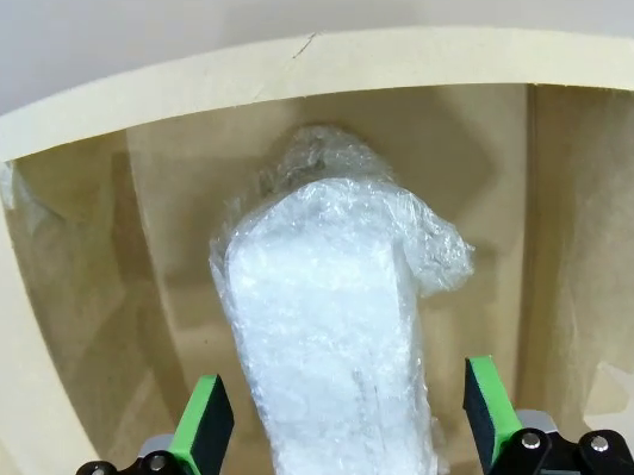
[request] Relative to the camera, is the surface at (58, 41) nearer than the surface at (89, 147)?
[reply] no
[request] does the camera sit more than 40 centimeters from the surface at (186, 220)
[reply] no
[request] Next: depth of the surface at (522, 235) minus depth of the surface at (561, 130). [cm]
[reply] 4.1
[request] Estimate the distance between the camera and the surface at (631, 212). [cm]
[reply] 10.5
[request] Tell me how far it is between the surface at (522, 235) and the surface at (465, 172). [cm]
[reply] 4.1
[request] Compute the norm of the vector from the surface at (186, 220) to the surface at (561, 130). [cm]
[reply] 16.4
